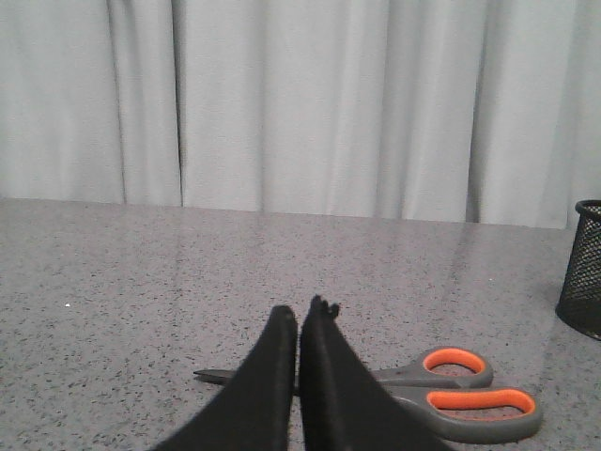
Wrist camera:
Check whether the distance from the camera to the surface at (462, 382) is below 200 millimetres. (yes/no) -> No.
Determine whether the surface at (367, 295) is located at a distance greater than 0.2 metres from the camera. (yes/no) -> Yes.
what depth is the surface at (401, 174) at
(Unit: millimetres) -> About 641 millimetres.
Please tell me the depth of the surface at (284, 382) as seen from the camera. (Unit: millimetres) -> Roughly 79 millimetres.
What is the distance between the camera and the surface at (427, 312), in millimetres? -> Around 390 millimetres.
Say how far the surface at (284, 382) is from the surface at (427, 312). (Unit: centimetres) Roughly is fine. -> Close to 34 centimetres.
